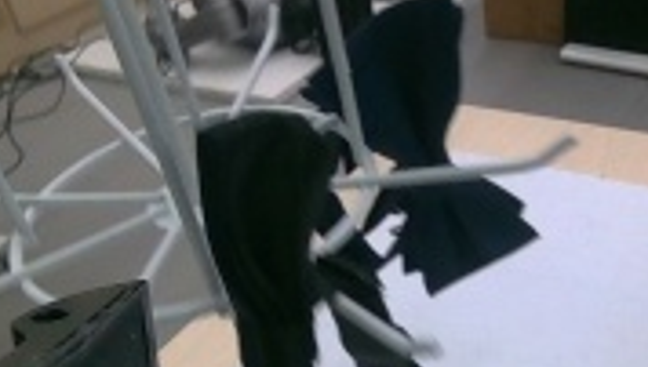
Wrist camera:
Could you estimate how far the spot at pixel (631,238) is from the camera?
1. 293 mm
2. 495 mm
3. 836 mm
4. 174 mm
2
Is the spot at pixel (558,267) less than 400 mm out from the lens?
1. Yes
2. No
2
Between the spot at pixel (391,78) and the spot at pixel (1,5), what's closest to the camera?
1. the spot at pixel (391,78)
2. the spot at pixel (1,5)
1
